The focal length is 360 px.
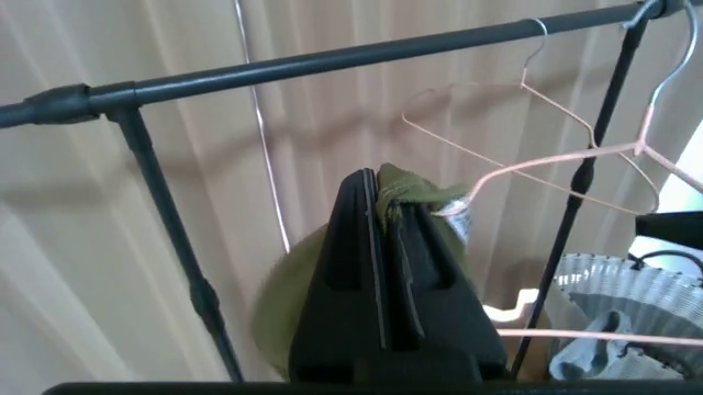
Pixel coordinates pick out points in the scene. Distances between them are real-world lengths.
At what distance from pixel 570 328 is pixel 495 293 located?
39.8 cm

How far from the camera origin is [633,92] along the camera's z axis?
967 mm

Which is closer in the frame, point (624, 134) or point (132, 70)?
point (132, 70)

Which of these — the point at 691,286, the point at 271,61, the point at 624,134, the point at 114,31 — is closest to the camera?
the point at 271,61

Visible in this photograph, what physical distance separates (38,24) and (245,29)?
24.8 cm

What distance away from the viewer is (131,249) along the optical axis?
2.188 ft

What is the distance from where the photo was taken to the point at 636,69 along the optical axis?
923 mm

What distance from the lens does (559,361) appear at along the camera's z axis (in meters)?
0.788

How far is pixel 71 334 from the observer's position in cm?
71.1

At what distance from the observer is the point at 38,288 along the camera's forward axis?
628mm

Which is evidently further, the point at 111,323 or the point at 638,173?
the point at 638,173

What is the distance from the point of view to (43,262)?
59.6 cm

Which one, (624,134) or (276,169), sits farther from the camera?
(624,134)

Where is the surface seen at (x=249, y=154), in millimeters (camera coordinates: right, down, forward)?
(-170, -73, 635)

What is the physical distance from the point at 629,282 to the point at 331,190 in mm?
879

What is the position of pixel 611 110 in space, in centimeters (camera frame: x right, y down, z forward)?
(46.1, -14.6, 61.2)

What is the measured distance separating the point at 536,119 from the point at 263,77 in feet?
2.491

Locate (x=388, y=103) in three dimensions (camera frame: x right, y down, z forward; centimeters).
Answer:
(8.3, -17.9, 69.7)

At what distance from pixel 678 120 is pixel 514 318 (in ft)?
2.758

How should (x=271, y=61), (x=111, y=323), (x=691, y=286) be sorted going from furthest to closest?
(x=691, y=286) → (x=111, y=323) → (x=271, y=61)

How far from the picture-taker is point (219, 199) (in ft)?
2.307

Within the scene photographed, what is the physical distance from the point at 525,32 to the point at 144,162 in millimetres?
465

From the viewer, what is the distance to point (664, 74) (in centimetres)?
97.1
